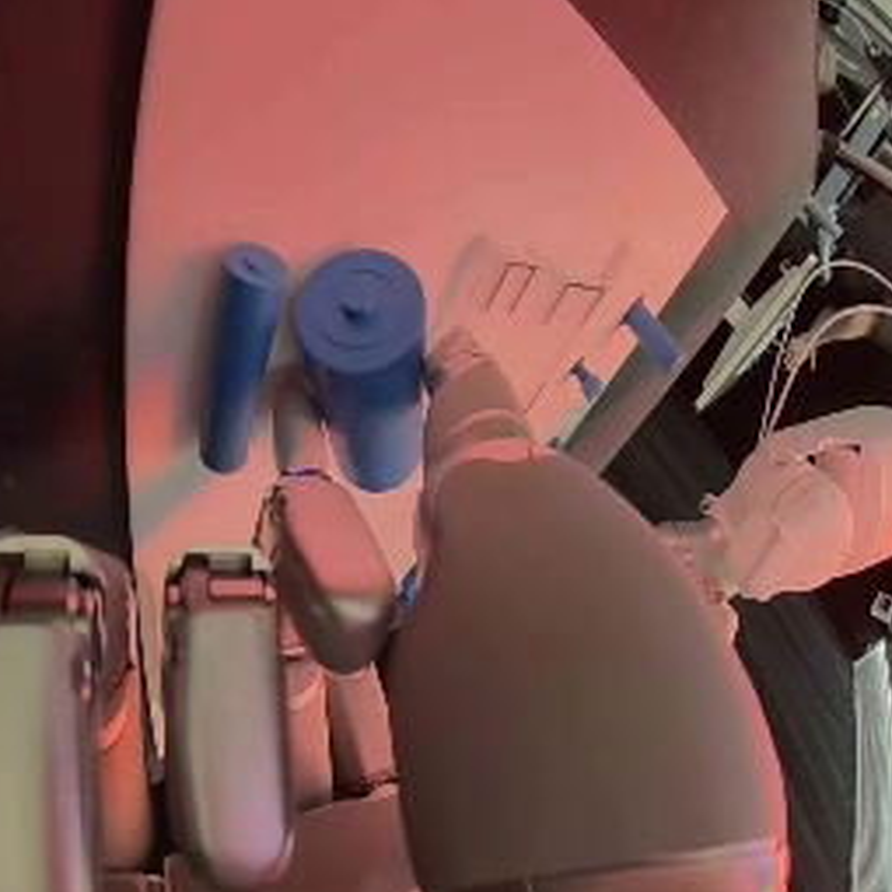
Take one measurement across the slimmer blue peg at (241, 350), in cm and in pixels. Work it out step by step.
True size ≈ 4.8 cm
Edges: (221, 472), (258, 247)
Apparent size = √((258 - 221)² + (472 - 247)²) = 228 px
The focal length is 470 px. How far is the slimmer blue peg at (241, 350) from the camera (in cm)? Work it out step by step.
Depth = focal length × true size / apparent size = 470 × 4.8 / 228 = 9.9 cm
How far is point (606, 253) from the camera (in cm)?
20.7
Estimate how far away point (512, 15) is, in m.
0.090
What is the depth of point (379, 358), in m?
0.108
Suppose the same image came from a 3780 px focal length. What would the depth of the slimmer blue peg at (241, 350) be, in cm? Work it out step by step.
Depth = focal length × true size / apparent size = 3780 × 4.8 / 228 = 79.6 cm
